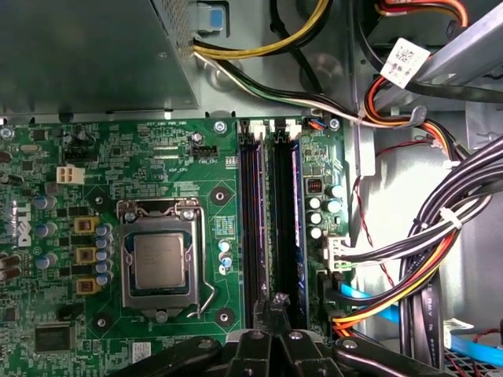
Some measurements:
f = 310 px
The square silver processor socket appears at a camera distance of 7 inches.
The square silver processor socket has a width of 1 inch.
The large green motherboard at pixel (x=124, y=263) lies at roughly 7 inches from the camera.
